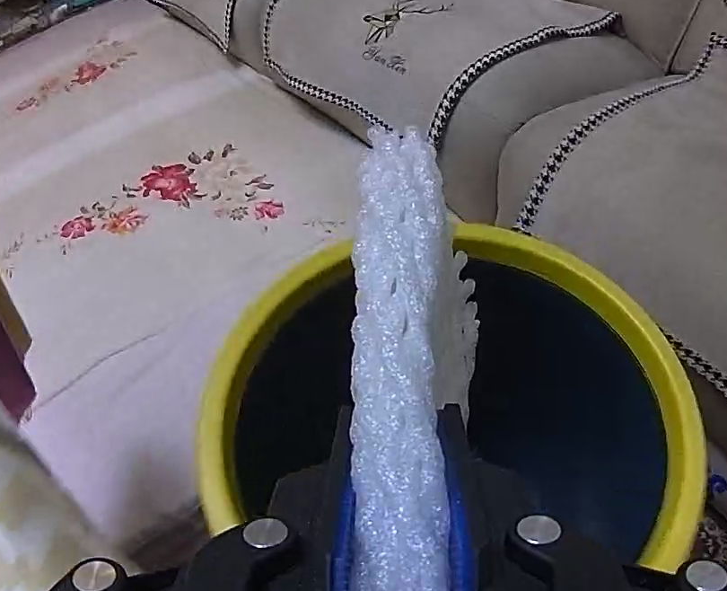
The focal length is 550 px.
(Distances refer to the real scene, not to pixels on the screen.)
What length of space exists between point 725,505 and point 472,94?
79.0 centimetres

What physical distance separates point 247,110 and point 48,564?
1228mm

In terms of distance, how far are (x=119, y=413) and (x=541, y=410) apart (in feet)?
2.093

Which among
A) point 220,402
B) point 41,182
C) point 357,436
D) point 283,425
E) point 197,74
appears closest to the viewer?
point 357,436

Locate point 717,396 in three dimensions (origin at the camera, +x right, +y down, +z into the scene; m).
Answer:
(0.466, 0.135, 0.611)

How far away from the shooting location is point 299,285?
0.278 metres

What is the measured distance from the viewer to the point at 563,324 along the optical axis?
30.0cm

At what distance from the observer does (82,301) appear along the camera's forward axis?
0.883m

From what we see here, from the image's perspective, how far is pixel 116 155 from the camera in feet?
3.797

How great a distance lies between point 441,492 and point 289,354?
203 millimetres

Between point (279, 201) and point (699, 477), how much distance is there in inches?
36.21

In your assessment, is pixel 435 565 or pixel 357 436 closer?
pixel 435 565

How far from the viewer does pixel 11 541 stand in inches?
6.02

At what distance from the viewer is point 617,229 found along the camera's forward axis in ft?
2.190

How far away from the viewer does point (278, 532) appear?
0.243 feet

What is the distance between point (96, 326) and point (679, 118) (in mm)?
1005

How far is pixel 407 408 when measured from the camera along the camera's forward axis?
0.336 ft

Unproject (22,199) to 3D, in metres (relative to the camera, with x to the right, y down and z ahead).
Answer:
(-0.783, -0.217, 1.075)

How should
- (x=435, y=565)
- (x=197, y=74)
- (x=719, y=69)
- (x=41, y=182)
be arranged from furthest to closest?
(x=197, y=74) > (x=41, y=182) > (x=719, y=69) > (x=435, y=565)

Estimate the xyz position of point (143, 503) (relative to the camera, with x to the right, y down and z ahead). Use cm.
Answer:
(-29.8, 27.8, 66.2)

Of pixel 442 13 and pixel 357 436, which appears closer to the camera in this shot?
pixel 357 436

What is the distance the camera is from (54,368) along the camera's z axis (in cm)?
79.5
